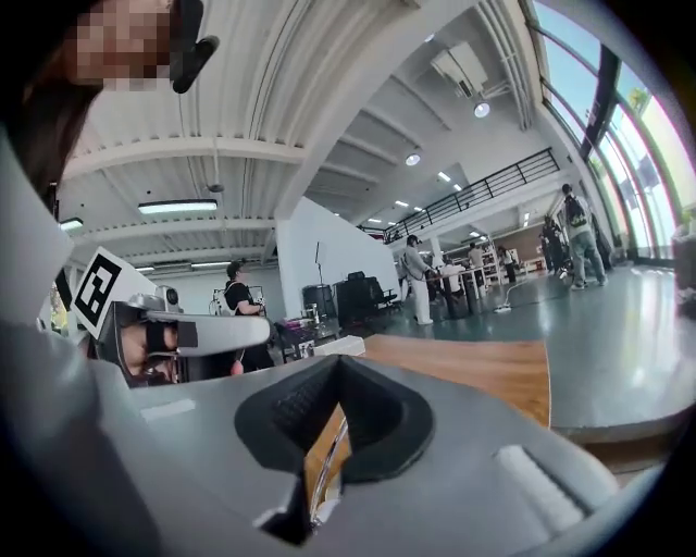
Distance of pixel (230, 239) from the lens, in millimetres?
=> 3753
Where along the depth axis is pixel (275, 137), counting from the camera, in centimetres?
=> 148
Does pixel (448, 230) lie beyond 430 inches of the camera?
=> No.
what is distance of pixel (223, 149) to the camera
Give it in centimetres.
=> 123
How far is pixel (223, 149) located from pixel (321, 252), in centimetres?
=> 217
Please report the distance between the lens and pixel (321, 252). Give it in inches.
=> 119
